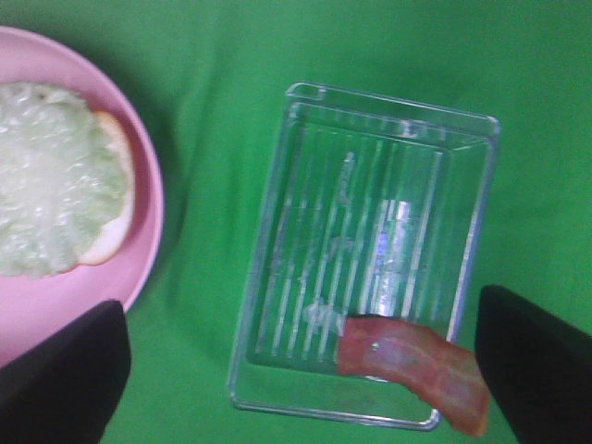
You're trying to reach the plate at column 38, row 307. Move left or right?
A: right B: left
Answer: B
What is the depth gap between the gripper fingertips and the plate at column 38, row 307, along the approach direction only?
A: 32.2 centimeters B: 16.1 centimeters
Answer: B
